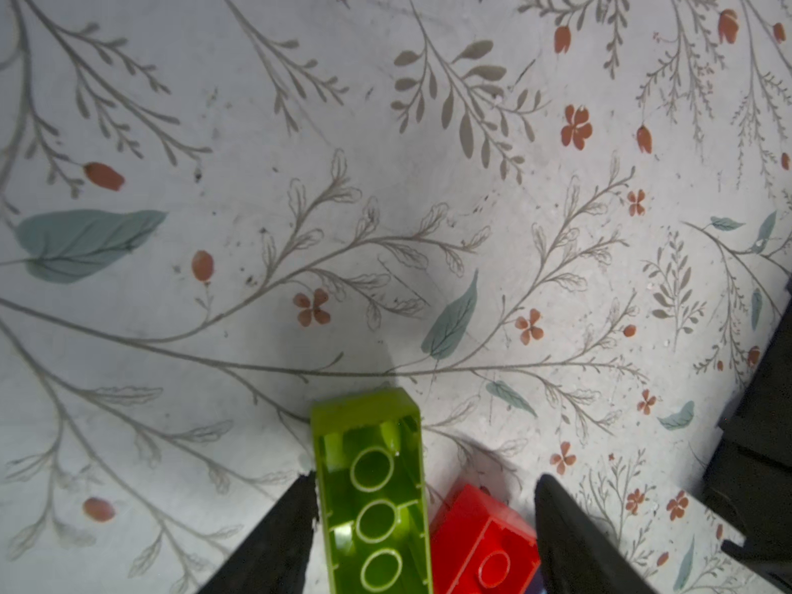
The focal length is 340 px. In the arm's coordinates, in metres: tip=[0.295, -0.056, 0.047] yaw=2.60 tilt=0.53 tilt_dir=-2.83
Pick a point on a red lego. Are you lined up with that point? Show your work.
Red lego: at (485, 554)
Where the gripper would land: (412, 476)
Gap right in the picture ≈ 0.028 m
Gap up in the picture ≈ -0.035 m
Picture right, in the arm's axes = (cos(yaw), sin(yaw)) = (cos(2.60), sin(2.60)) = (-0.857, 0.516)
Picture up, in the arm's axes = (-sin(yaw), cos(yaw)) = (-0.516, -0.857)
Move = gap right × picture right + gap up × picture up = 0.028 × (-0.857, 0.516) + (-0.035) × (-0.516, -0.857) = (-0.006, 0.044) m
New position = tip + move = (0.295, -0.056) + (-0.006, 0.044) = (0.289, -0.012) m
Distance to move = √((-0.006)² + 0.044²) = 0.044 m
Lined up (within 0.02 m)? 0.044 ≥ 0.02, so no
